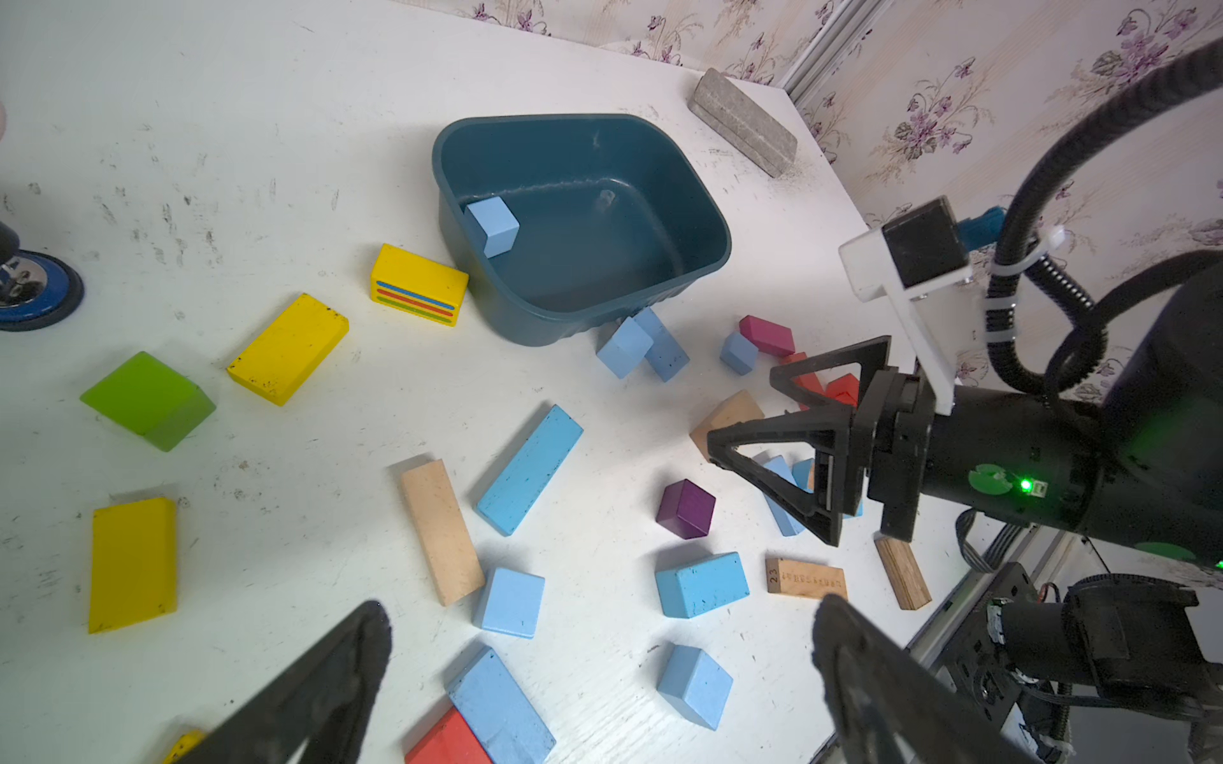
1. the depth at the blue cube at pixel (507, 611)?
23.7cm
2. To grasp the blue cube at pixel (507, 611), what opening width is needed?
3.3cm
